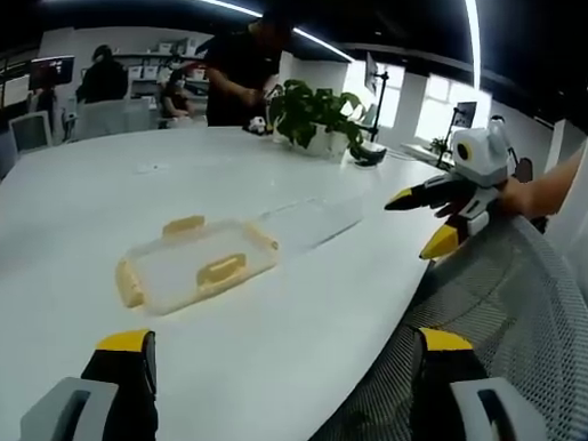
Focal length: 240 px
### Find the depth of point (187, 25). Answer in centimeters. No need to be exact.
317 cm

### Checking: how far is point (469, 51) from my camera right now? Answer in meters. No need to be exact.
2.96 m

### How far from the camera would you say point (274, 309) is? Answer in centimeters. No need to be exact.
23 cm

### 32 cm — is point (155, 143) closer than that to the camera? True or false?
False

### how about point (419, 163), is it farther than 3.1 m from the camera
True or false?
False

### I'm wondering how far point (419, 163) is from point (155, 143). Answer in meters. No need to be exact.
1.52 m

